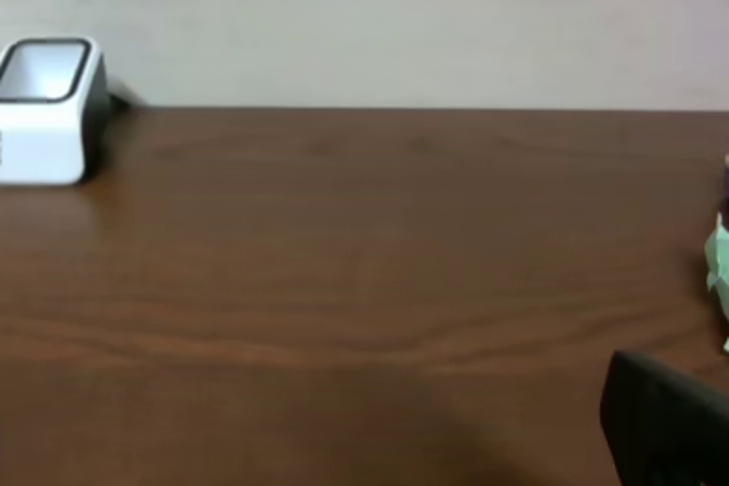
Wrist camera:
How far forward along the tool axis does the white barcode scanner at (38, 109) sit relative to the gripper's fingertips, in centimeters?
Only counting the approach direction, the white barcode scanner at (38, 109) is forward of the fingertip plane by 37.1 centimeters.
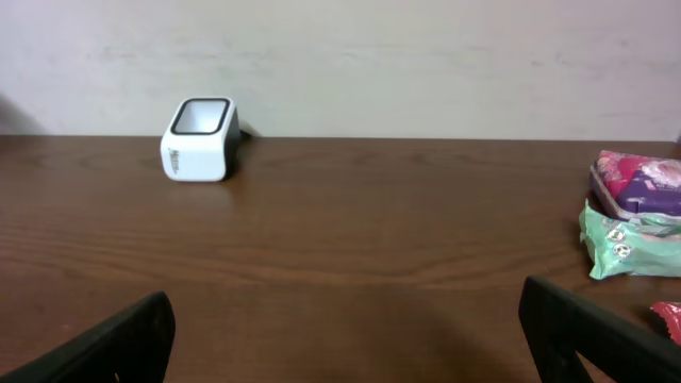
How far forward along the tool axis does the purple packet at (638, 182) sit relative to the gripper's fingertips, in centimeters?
Only counting the approach direction, the purple packet at (638, 182) is forward of the fingertip plane by 26.8 centimeters.
